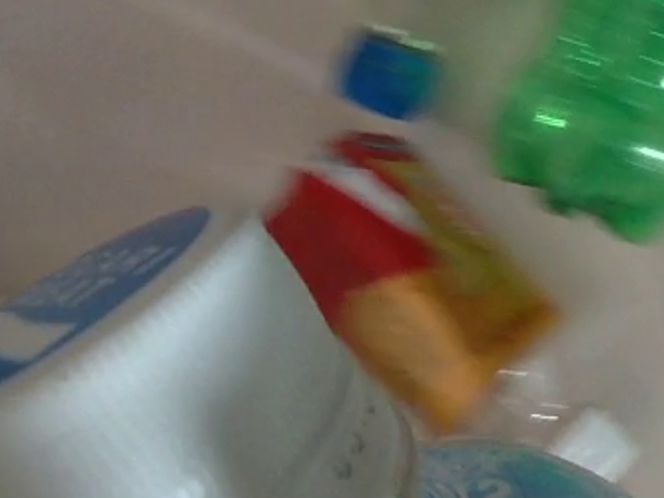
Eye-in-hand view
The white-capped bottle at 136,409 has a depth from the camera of 6.0cm.
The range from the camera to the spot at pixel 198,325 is 6.4cm.
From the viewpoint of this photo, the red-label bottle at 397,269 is 23.1cm away.
